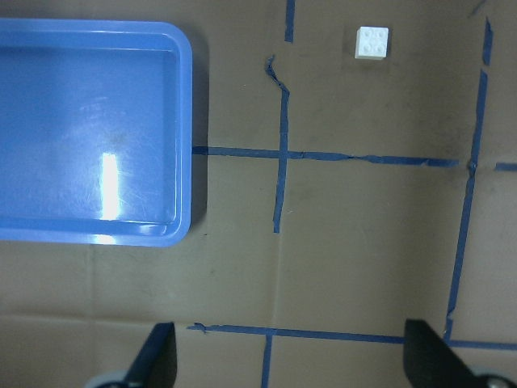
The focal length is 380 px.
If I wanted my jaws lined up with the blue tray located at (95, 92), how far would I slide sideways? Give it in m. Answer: 0.218 m left
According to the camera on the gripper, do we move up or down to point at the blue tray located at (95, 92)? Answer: up
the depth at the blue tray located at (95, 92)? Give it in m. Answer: 0.467 m
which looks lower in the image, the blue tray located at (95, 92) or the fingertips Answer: the fingertips
